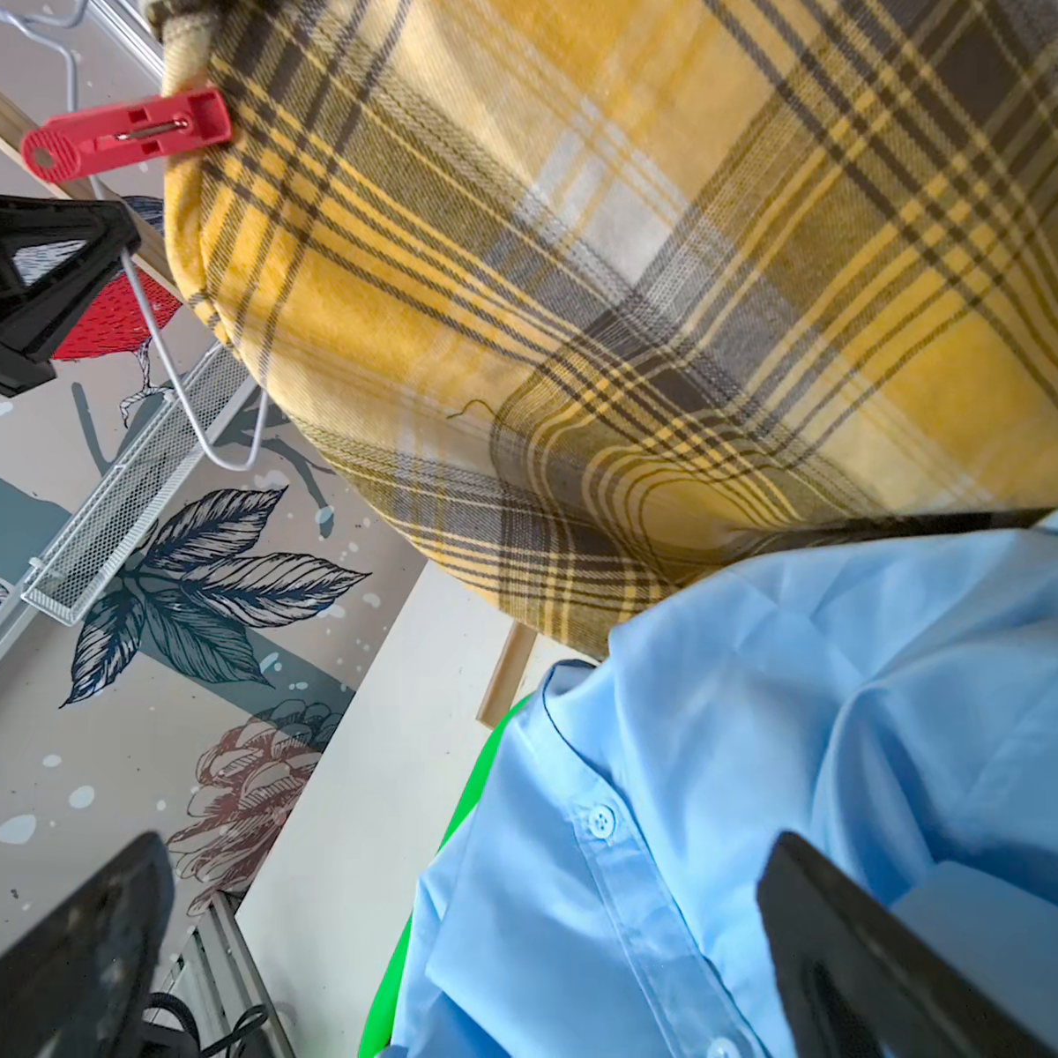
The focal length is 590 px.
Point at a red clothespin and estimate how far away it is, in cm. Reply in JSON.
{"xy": [108, 137], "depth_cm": 16.6}
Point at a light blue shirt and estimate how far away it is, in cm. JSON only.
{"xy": [1014, 714], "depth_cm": 16.3}
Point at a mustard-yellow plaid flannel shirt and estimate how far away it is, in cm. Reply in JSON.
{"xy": [679, 288], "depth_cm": 19.8}
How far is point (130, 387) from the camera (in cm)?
69.0
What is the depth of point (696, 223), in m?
0.189
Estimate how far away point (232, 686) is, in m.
0.751
